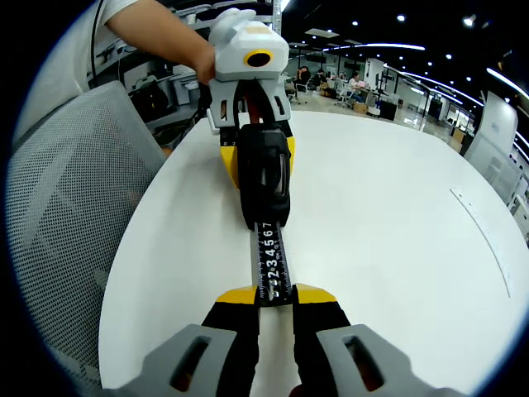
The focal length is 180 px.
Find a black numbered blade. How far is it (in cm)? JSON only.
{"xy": [274, 279], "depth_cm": 11.9}
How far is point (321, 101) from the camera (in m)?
4.03
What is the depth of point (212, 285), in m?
0.13
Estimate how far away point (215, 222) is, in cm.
17.7
